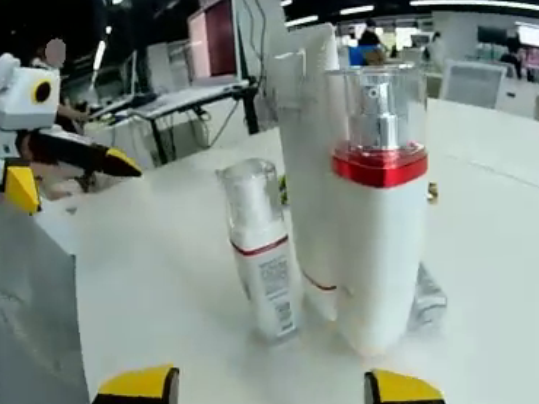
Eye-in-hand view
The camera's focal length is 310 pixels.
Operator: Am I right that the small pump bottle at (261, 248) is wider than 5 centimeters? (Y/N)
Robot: N.
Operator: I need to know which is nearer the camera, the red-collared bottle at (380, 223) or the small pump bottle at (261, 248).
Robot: It's the red-collared bottle.
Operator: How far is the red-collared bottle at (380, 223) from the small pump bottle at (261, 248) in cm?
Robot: About 6.4 centimeters, straight-line.
